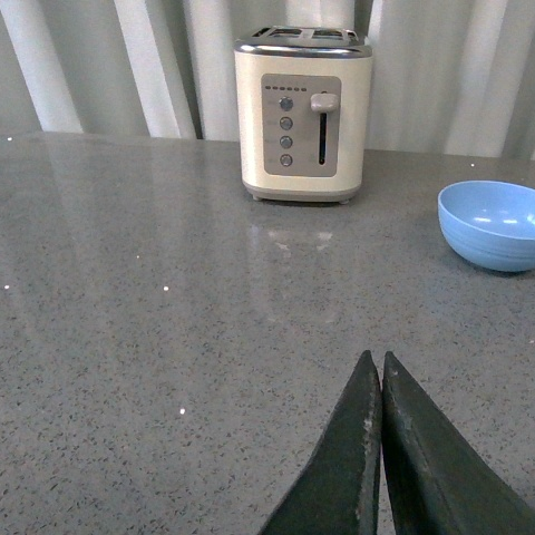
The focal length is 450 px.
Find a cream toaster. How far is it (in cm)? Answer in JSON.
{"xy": [301, 77], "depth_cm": 46.0}
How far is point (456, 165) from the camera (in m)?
0.719
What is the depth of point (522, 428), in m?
0.282
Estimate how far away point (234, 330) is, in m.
0.351
